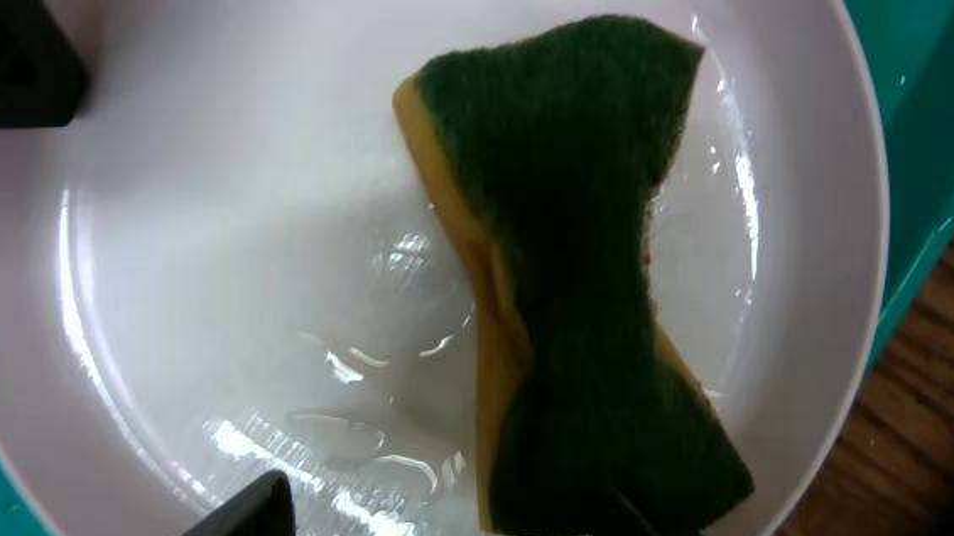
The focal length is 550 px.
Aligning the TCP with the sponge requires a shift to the right.
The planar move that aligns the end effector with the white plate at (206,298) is 0.056 m left and 0.017 m up.
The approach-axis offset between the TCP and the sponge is 0.019 m.
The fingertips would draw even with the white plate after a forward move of 0.048 m.
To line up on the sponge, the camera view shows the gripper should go up.
